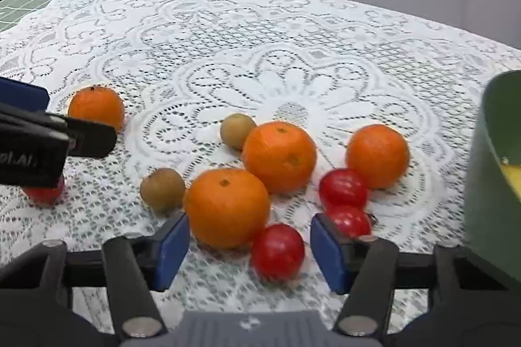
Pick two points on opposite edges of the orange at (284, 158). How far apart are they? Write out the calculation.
True size: about 4.7 cm
Endpoints: (254, 128), (308, 182)
Size in pixels = sqrt((308 - 254)^2 + (182 - 128)^2) = 76 px
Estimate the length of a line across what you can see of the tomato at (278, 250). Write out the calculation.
True size: about 3.0 cm
Endpoints: (278, 223), (278, 280)
Size in pixels = 280 - 223 = 57 px
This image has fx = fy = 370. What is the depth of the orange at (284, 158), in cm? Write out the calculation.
Depth = focal length * true size / size in pixels = 370 * 4.7 / 76 = 22.9 cm
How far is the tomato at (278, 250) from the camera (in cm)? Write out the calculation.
Depth = focal length * true size / size in pixels = 370 * 3.0 / 57 = 19.5 cm
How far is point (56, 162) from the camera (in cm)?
10.8
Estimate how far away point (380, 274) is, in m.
0.080
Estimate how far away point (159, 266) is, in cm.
9.9
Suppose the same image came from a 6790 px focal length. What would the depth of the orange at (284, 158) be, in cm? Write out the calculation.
Depth = focal length * true size / size in pixels = 6790 * 4.7 / 76 = 419.9 cm
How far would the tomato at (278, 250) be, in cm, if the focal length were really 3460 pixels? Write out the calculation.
Depth = focal length * true size / size in pixels = 3460 * 3.0 / 57 = 182.1 cm
